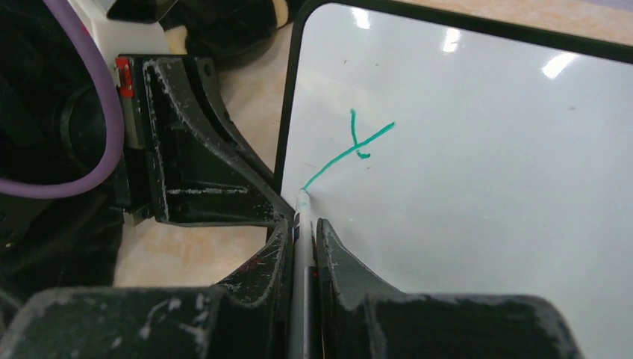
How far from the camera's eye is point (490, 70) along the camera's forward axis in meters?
0.131

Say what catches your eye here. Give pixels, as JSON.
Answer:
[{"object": "marker", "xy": [302, 210]}]

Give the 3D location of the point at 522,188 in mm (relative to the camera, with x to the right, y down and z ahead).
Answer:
(94, 3, 146)

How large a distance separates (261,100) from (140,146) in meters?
0.209

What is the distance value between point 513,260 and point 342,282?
5.01 inches

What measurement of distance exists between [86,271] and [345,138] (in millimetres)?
257

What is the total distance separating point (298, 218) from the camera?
14.8cm

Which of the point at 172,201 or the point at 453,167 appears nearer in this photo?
the point at 453,167

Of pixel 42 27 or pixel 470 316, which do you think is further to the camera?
pixel 42 27

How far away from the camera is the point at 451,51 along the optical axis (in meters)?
0.134

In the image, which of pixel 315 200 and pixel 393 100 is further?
pixel 315 200

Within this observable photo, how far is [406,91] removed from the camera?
150mm

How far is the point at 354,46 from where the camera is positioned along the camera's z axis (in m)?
0.150

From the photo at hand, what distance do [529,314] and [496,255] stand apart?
0.499ft

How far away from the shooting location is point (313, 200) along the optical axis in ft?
0.655

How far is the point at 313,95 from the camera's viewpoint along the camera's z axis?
170mm

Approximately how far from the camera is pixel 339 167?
183 millimetres

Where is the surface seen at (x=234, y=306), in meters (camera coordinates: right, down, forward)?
(-0.009, 0.013, 0.034)
